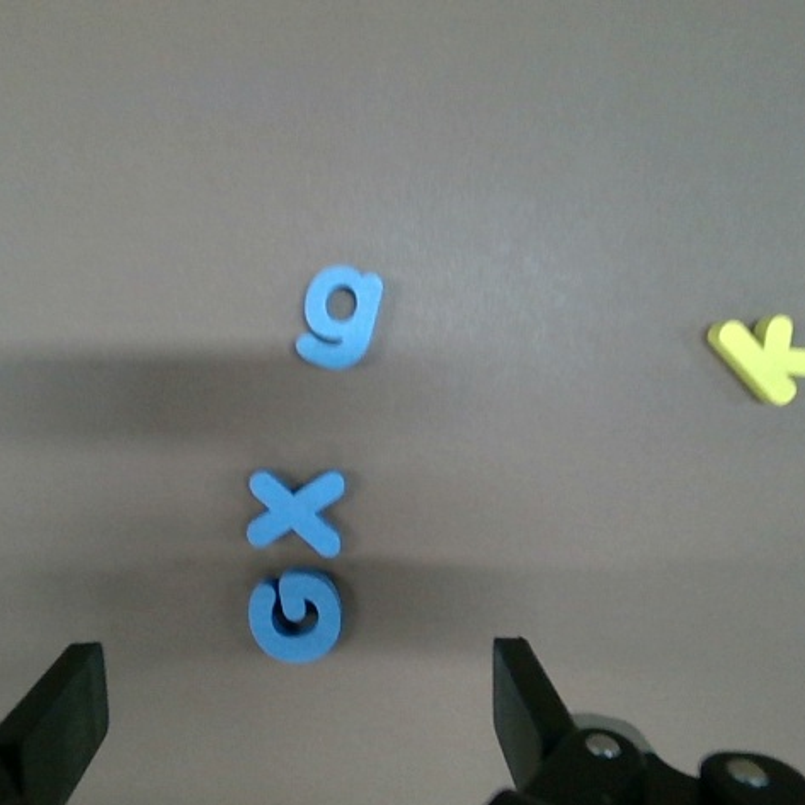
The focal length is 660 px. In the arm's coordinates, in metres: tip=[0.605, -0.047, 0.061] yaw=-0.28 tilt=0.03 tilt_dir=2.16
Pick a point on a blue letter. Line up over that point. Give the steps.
Blue letter: pixel (337, 344)
Spot straight below the gripper: (314, 573)
Offset right in the picture ≈ 0.008 m
Offset up in the picture ≈ 0.076 m
Picture right, in the arm's axes = (cos(yaw), sin(yaw)) = (cos(-0.28), sin(-0.28)) = (0.961, -0.276)
Picture up, in the arm's axes = (-sin(yaw), cos(yaw)) = (0.276, 0.961)
Move = offset right × picture right + offset up × picture up = 0.008 × (0.961, -0.276) + 0.076 × (0.276, 0.961) = (0.029, 0.071) m
Target = tip + move = (0.605, -0.047) + (0.029, 0.071) = (0.634, 0.024) m
Distance to move = √(0.029² + 0.071²) = 0.077 m
Already lined up (within 0.02 m)? 0.077 ≥ 0.02, so no
